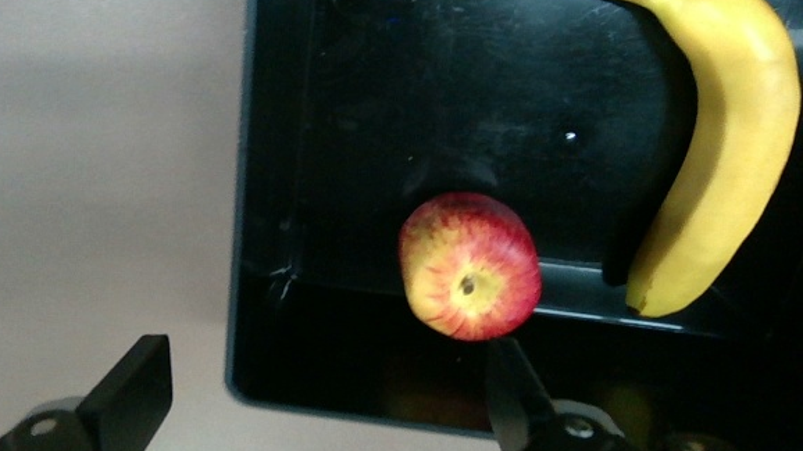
Operator: How much is the width of the apple (inches)? Digits only.
Robot: 2.6
Operator: What's the camera depth reading for the banana (inches)? Digits only.
Robot: 10.3
Operator: Which is the far one, the apple or the box?
Robot: apple
